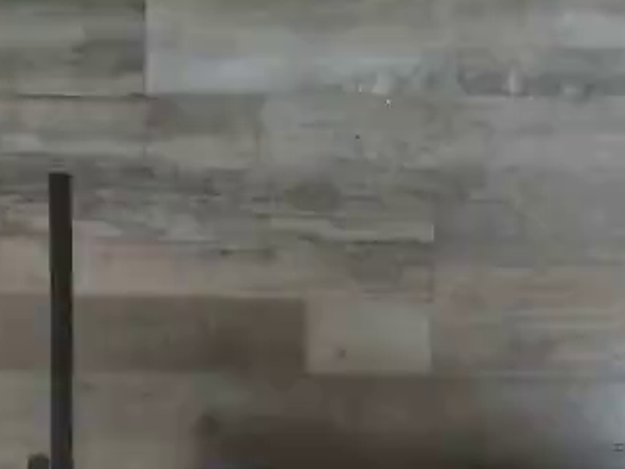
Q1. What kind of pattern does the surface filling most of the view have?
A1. Wood-grain planks

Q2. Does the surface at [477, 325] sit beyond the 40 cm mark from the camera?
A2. Yes

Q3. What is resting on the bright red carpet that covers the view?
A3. There is no bright red carpet; the surface in view is a muted grey-brown with a plank look.

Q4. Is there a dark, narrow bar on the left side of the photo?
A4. Yes, a dark, narrow bar stands on the left side.

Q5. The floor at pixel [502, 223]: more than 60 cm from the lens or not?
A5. Yes

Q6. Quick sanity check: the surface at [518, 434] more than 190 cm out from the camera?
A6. No

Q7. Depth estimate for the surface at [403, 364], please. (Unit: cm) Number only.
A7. 98.1

